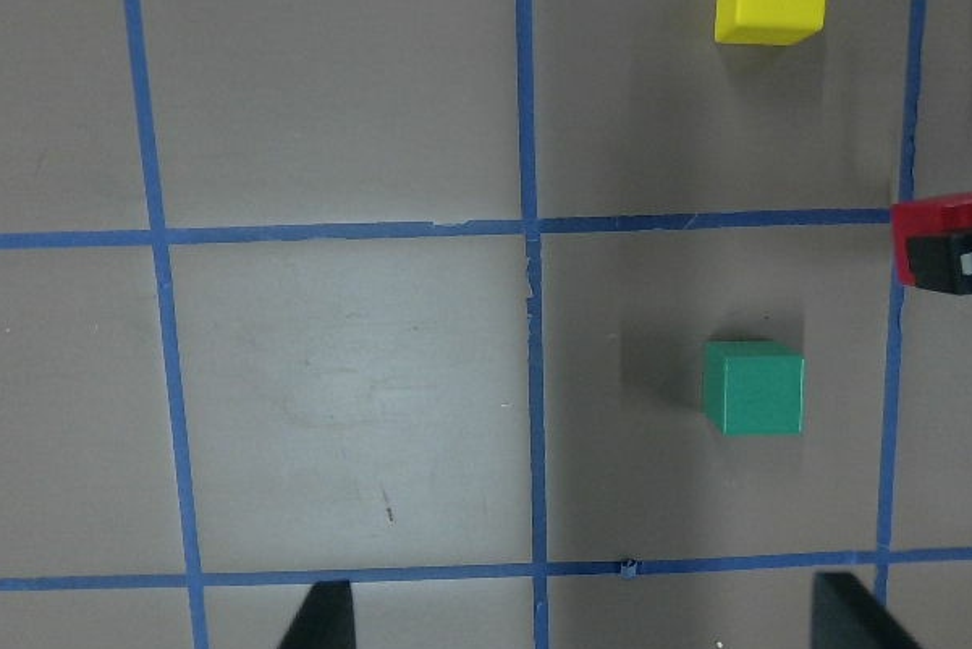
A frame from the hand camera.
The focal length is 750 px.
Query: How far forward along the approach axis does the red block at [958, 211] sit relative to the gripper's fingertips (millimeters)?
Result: About 251 mm
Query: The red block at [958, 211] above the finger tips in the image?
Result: Yes
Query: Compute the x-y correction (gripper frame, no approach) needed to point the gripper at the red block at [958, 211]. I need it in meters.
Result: 0.219 m to the right / 0.090 m up
